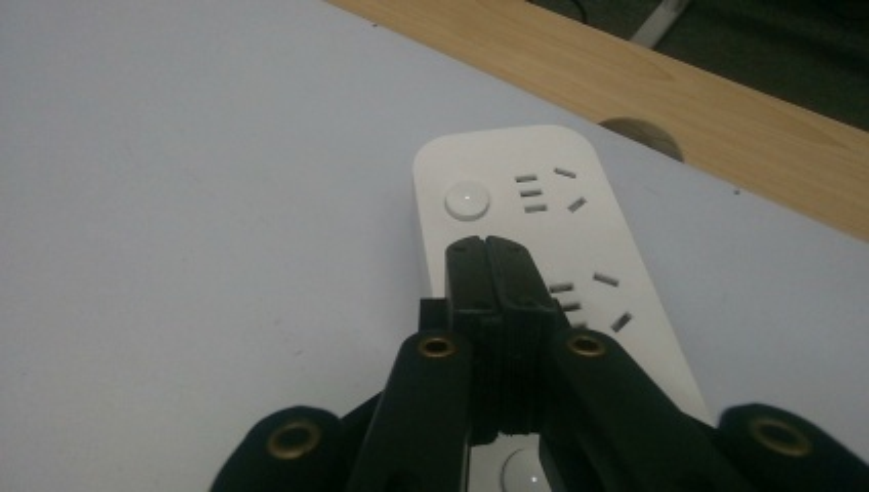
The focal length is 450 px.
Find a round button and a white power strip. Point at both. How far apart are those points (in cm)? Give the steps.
Round button: at (466, 201), depth ~ 14.7 cm
White power strip: at (511, 183), depth ~ 15.3 cm
Gap in the image plane ~ 1.7 cm
Depth gap = 15.3 - 14.7 = 0.6 cm
Total distance = sqrt(gap in the image plane**2 + depth gap**2) = sqrt(1.7**2 + 0.6**2) = 1.8 cm
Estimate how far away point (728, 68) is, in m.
1.173
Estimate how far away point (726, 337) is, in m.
0.157
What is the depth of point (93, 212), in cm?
18.0
